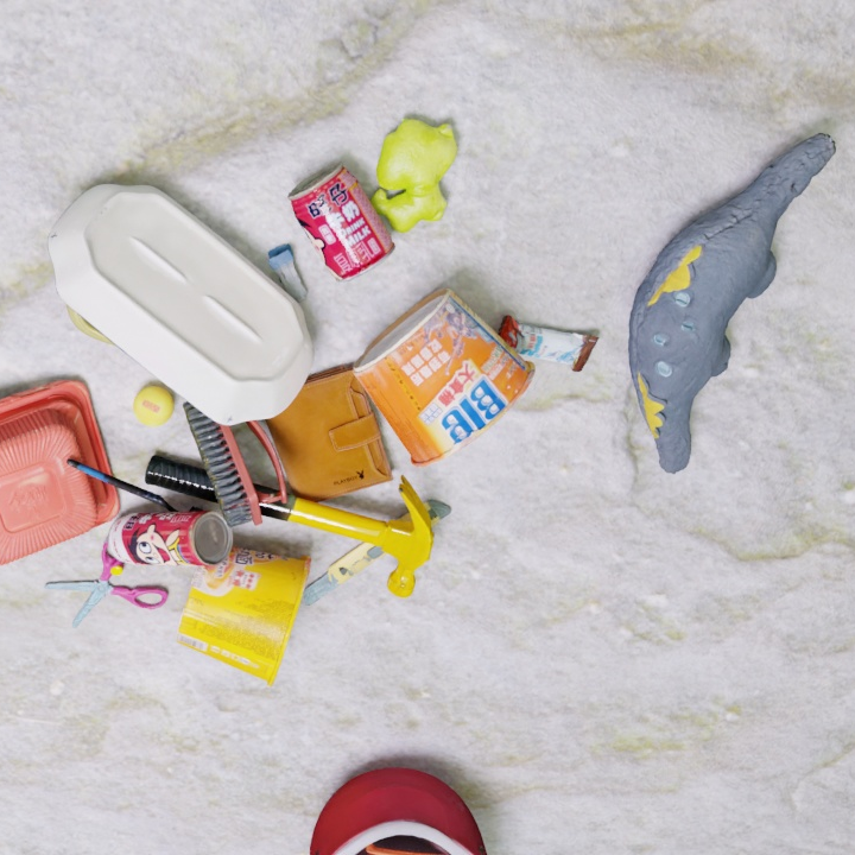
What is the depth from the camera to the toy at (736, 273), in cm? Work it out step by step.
Edge pixels: (826, 133), (667, 473)
Real span parallel to the image plane ~ 36.0 cm
Apparent span = sqrt((826 - 667)**2 + (473 - 133)**2) = 375 px
Focal length ~ 1090 px
Depth = focal length * real span / apparent span = 1090 * 36.0 / 375 = 104.6 cm
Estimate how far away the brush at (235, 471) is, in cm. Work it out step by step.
Edge pixels: (187, 401), (233, 526)
Real span parallel to the image plane ~ 12.9 cm
Apparent span = sqrt((233 - 187)**2 + (526 - 401)**2) = 133 px
Depth = focal length * real span / apparent span = 1090 * 12.9 / 133 = 105.7 cm
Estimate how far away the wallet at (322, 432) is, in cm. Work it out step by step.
Edge pixels: (311, 375), (352, 492)
Real span parallel to the image plane ~ 12.6 cm
Apparent span = sqrt((352 - 311)**2 + (492 - 375)**2) = 124 px
Depth = focal length * real span / apparent span = 1090 * 12.6 / 124 = 110.8 cm
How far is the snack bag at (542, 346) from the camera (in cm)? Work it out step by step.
Edge pixels: (498, 332), (591, 352)
Real span parallel to the image plane ~ 9.4 cm
Apparent span = sqrt((591 - 498)**2 + (352 - 332)**2) = 95 px
Depth = focal length * real span / apparent span = 1090 * 9.4 / 95 = 107.9 cm
